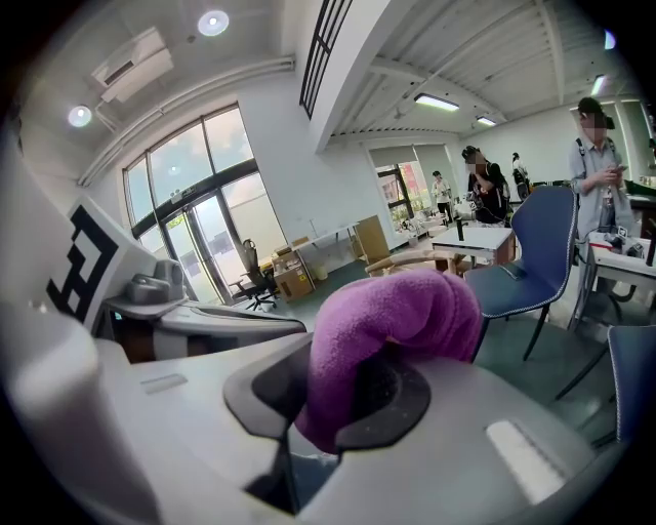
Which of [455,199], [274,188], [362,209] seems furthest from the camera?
[455,199]

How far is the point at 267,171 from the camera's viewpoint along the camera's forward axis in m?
2.621

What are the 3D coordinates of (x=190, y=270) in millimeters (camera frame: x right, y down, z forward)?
(-3079, 212, 2697)

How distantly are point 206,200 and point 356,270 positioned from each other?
337.0cm

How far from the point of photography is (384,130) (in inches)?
115.43

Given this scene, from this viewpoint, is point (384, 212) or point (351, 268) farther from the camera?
point (384, 212)

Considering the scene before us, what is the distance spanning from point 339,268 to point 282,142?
9.138 ft

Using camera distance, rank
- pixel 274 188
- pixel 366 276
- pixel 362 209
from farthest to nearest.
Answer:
pixel 362 209 → pixel 274 188 → pixel 366 276

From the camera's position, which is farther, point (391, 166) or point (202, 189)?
point (391, 166)

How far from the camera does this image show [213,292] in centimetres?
289.8

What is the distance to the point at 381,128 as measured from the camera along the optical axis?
2854 millimetres

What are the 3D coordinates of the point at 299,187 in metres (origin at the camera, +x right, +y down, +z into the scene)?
(-0.603, -1.421, 2.801)

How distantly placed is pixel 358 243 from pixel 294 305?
1.688 m

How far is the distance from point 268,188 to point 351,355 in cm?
321.5

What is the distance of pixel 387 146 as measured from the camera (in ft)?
10.664

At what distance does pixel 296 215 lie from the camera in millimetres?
2865

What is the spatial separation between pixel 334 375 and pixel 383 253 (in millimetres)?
3527

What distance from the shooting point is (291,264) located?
8.156ft

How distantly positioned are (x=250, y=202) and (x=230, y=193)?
507 mm

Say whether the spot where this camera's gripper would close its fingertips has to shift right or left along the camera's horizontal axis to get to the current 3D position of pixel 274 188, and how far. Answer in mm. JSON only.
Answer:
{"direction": "left", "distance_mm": 1077}

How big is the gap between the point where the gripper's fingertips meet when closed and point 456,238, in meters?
1.433

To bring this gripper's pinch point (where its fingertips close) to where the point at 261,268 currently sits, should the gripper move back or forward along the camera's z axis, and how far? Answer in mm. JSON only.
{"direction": "forward", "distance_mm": 2662}

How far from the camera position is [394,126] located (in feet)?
9.330

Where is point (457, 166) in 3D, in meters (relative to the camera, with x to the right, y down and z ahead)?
(4.174, -3.098, 3.785)

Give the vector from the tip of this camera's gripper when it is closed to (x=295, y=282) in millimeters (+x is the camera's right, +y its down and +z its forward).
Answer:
(-529, 282, 2199)

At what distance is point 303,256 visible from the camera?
9.115 ft

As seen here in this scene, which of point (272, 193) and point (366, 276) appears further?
point (272, 193)
